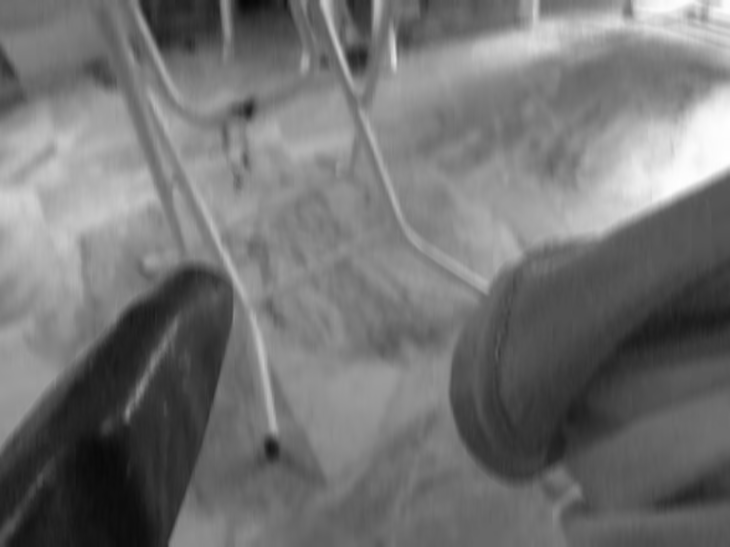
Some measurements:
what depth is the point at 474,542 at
Somewhere near 27 inches.
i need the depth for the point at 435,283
40 inches, roughly.
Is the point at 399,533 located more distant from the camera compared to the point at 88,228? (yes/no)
No
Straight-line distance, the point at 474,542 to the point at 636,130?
That's roughly 45 inches.
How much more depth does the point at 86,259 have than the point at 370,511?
By about 18 inches.
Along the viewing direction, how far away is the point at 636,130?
It's about 53 inches away.
